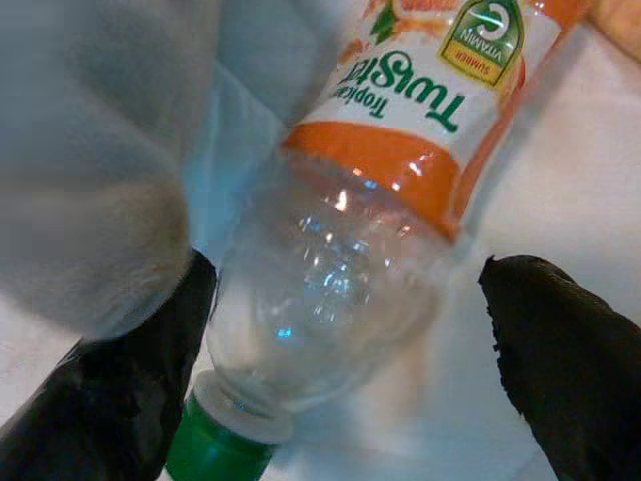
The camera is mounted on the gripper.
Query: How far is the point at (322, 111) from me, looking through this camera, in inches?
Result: 4.1
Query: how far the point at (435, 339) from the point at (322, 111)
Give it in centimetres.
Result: 7.8
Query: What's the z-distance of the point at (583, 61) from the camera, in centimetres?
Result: 13.1
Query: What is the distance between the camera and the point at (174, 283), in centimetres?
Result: 6.9
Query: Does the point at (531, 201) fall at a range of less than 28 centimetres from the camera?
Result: yes
